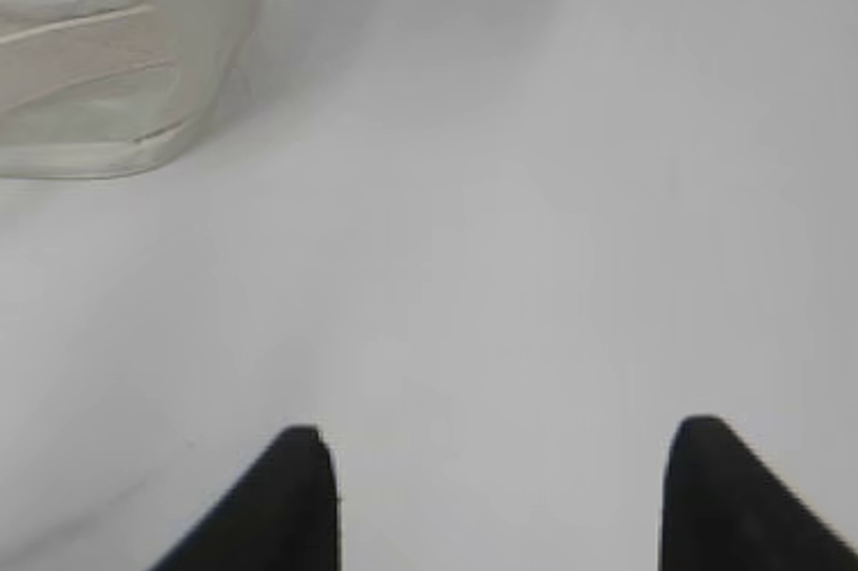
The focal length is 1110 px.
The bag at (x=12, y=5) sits 13.4 inches from the gripper's fingertips.
